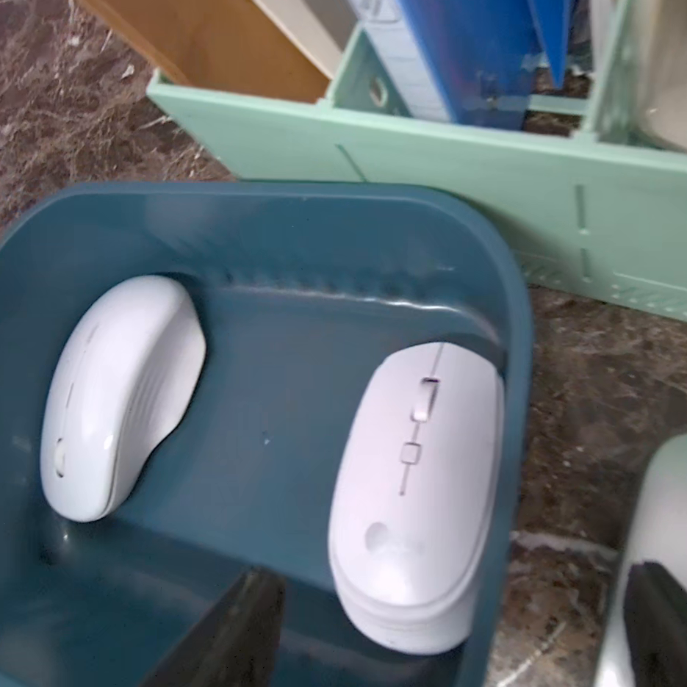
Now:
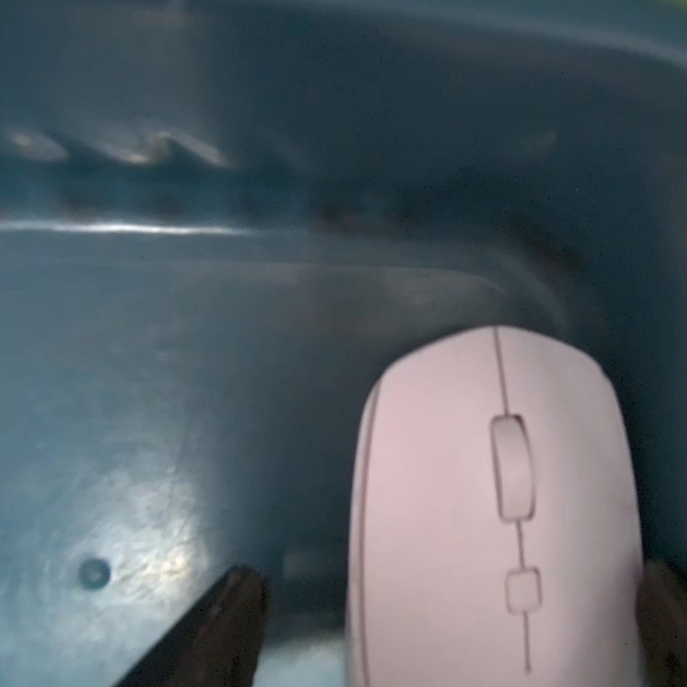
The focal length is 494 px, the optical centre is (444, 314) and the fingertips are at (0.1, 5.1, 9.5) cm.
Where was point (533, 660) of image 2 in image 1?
[406, 490]
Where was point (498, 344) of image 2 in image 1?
[440, 350]
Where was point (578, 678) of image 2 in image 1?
[429, 508]
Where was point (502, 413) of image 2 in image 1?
[429, 377]
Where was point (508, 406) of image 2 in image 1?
[432, 375]
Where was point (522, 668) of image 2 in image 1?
[398, 491]
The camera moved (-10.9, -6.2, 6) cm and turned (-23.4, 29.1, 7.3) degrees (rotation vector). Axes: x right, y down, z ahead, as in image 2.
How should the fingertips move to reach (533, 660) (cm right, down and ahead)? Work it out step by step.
In image 1: (406, 490)
Lens distortion: small
Without the rotation = (406, 490) rotated by (23.4, -29.1, -7.3) degrees = (141, 311)
Disparity in x = 141 - 533 = -392 px
Pixels from centre = 141 - 444 = -303 px
Depth = (focal length · move right - pixels from centre · move ahead) / disparity = (494 · (-10.9) - (-303) · 6) / (-392) = (-5384.6 - (-1818)) / (-392) = -3566.6 / (-392) = 9.1 cm
Right of the camera ≈ 1.6 cm
Down from the camera ≈ 5.9 cm
From the fingertips = (right, down, depth) - fingertips = (1.6, 5.9, 9.1) - (0.1, 5.1, 9.5) = (1.5, 0.8, -0.4) cm
Between the fingers? yes
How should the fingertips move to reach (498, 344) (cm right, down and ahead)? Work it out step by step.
In image 1: (440, 350)
Lens distortion: small
Without the rotation = (440, 350) rotated by (23.4, -29.1, -7.3) degrees = (142, 146)
Disparity in x = 142 - 498 = -356 px
Pixels from centre = 142 - 444 = -302 px
Depth = (focal length · move right - pixels from centre · move ahead) / disparity = (494 · (-10.9) - (-302) · 6) / (-356) = (-5384.6 - (-1812)) / (-356) = -3572.6 / (-356) = 10.0 cm
Right of the camera = (x - centre x) · depth / focal length = (498 - 444) · 10.0 / 494 = 1.1 cm
Down from the camera = (y - centre y) · depth / focal length = (344 - 314) · 10.0 / 494 = 0.6 cm
From the fingertips = (right, down, depth) - fingertips = (1.1, 0.6, 10.0) - (0.1, 5.1, 9.5) = (1.0, -4.5, 0.5) cm
Between the fingers? no
